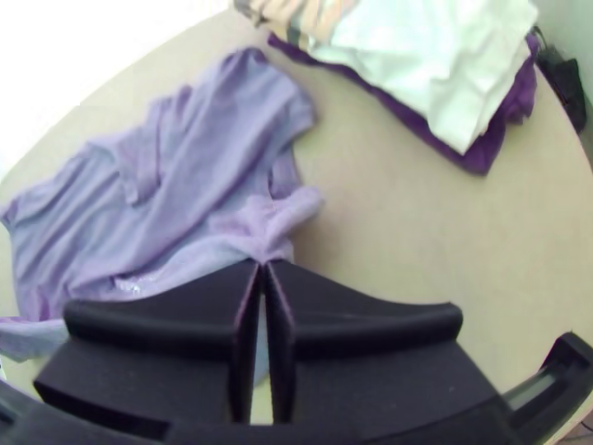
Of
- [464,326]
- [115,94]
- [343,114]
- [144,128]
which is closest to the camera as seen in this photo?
[464,326]

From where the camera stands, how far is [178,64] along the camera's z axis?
315 mm

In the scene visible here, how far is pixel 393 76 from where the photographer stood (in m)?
0.207

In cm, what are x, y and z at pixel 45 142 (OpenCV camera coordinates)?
(-48.2, -13.9, 37.0)

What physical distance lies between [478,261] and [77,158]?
517mm

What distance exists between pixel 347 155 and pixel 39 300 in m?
0.464

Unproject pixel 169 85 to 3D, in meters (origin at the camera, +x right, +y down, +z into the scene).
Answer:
(-0.165, -0.178, 0.312)

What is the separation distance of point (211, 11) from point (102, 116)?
0.233 m

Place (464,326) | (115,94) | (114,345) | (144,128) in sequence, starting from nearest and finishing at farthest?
1. (114,345)
2. (464,326)
3. (144,128)
4. (115,94)

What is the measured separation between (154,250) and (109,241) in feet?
0.247

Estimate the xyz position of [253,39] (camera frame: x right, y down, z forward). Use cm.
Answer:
(-4.9, -22.6, 29.4)

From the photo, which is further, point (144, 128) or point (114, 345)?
point (144, 128)

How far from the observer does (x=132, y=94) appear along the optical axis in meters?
0.326

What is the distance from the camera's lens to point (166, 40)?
1.081 feet

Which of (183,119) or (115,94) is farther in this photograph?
(115,94)

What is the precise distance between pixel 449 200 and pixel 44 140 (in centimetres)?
65.8

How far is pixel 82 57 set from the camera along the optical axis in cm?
32.4

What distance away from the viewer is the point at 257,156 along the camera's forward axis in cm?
25.0

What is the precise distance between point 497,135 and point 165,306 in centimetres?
28.7

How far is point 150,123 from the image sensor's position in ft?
0.949

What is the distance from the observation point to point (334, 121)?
260 millimetres

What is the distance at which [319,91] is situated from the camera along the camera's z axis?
26.7cm
